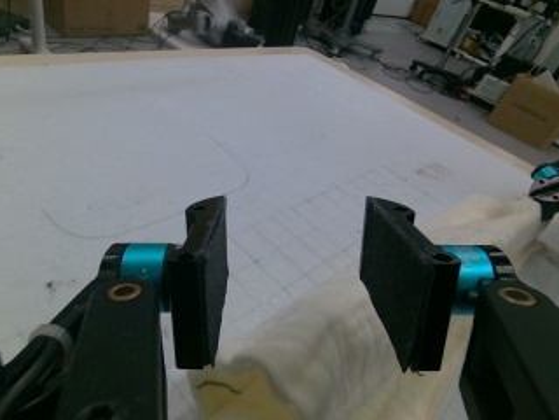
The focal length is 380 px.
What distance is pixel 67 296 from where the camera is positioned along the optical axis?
172 mm

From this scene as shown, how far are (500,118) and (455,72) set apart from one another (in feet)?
2.919

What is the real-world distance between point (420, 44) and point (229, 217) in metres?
5.012

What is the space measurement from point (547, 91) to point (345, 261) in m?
3.027

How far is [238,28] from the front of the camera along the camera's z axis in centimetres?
233.7

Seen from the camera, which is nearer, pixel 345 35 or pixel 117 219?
pixel 117 219

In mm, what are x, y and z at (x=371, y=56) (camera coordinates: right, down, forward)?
(825, -1385, 3473)

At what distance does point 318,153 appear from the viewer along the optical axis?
352mm

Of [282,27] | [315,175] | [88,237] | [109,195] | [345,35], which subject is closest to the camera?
[88,237]

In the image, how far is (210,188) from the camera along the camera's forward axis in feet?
0.874

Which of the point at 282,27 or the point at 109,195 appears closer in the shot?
the point at 109,195

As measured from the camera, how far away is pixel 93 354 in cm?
5.2

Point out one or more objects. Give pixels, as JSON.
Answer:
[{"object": "cloth", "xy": [325, 349]}]

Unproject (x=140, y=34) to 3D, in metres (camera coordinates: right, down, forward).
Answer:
(-0.863, -1.090, 2.298)

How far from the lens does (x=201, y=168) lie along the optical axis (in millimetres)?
281

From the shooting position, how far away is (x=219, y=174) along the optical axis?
282mm

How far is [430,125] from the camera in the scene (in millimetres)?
504

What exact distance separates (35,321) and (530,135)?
321.3 centimetres
